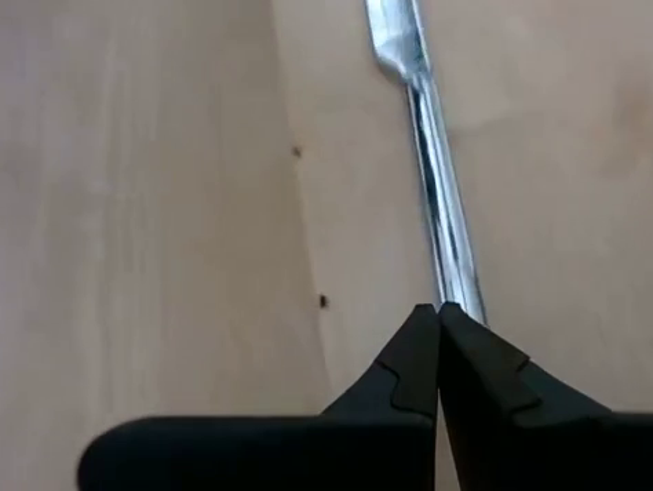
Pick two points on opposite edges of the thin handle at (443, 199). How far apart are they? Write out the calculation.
Real size ≈ 1.1 cm
Edge pixels: (426, 203), (460, 196)
Size in pixels = sqrt((460 - 426)^2 + (203 - 196)^2) = 35 px
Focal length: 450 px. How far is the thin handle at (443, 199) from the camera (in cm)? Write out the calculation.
Distance from the camera = focal length * real size / size in pixels = 450 * 1.1 / 35 = 14.1 cm
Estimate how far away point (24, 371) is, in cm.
13.2
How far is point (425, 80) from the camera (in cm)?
15.9
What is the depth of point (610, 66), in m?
0.155
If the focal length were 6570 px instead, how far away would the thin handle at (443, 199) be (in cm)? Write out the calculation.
Distance from the camera = focal length * real size / size in pixels = 6570 * 1.1 / 35 = 206.5 cm
